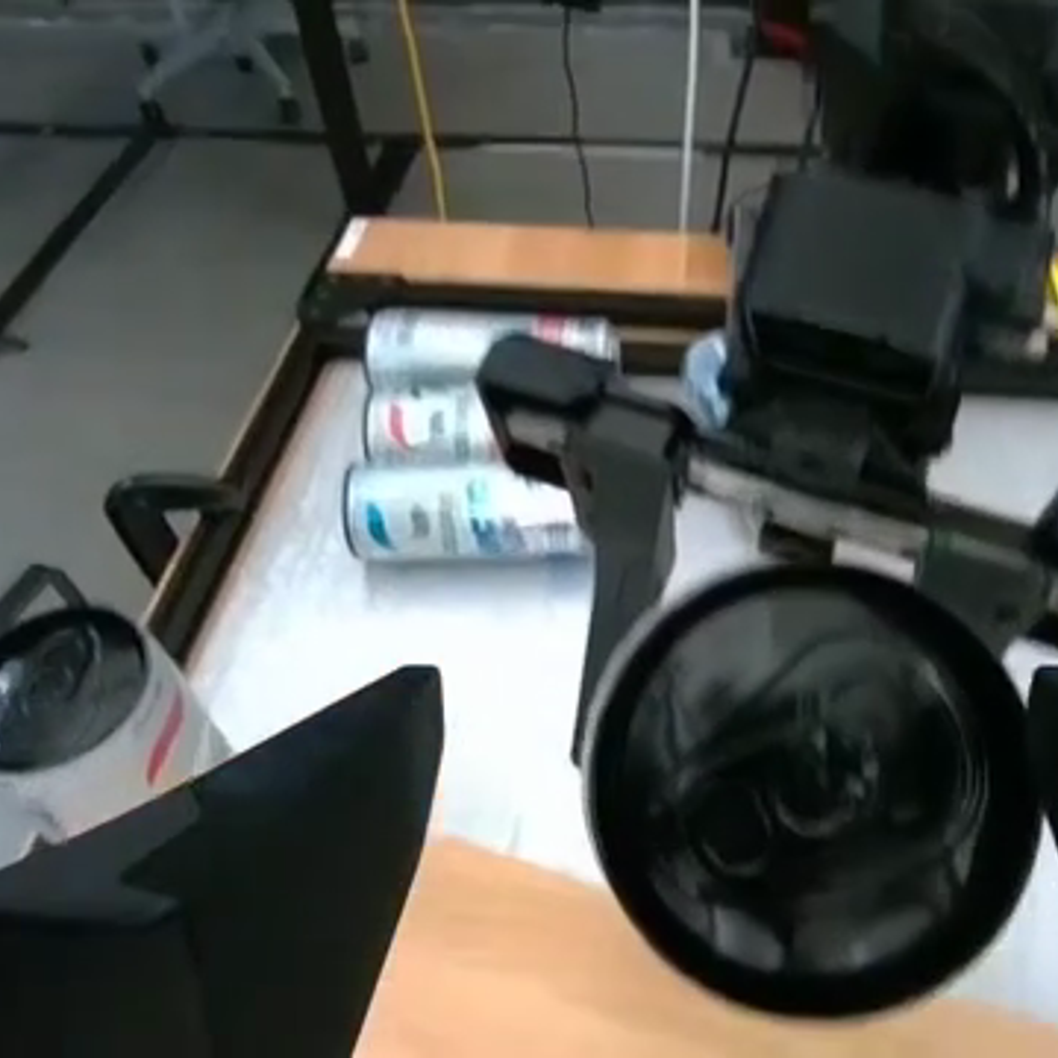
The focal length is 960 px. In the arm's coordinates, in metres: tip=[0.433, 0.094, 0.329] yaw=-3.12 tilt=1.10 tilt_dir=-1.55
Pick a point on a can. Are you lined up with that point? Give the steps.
Can: at (80, 724)
Going straight down, the gripper lands at: (722, 755)
Offset right in the image ≈ -0.164 m
Offset up in the image ≈ 0.079 m
Image right, in the arm's axes = (cos(yaw), sin(yaw)) = (cos(-3.12), sin(-3.12)) = (-1.000, -0.022)
Image up, in the arm's axes = (-sin(yaw), cos(yaw)) = (0.022, -1.000)
Move = offset right · image right + offset up · image up = -0.164 · (-1.000, -0.022) + 0.079 · (0.022, -1.000) = (0.166, -0.075) m
Goal = tip + move = (0.433, 0.094) + (0.166, -0.075) = (0.599, 0.019) m
Length of the move = √(0.166² + (-0.075)²) = 0.182 m
Lined up (within 0.02 m)? 0.182 ≥ 0.02, so no
